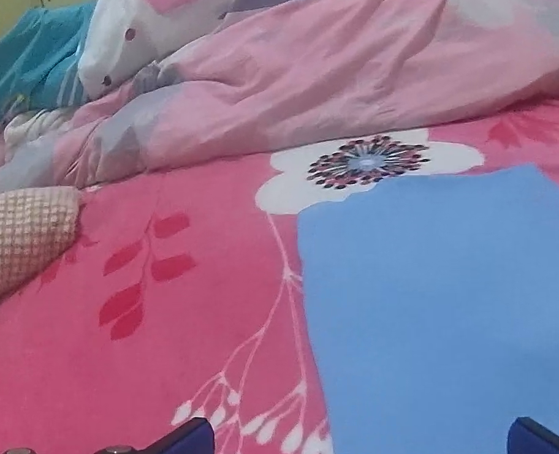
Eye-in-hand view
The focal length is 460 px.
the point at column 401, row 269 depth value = 12 in
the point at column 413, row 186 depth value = 16 in
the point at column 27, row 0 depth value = 72 in
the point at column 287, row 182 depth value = 21 in
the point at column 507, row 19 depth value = 23 in
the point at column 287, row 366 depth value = 11 in
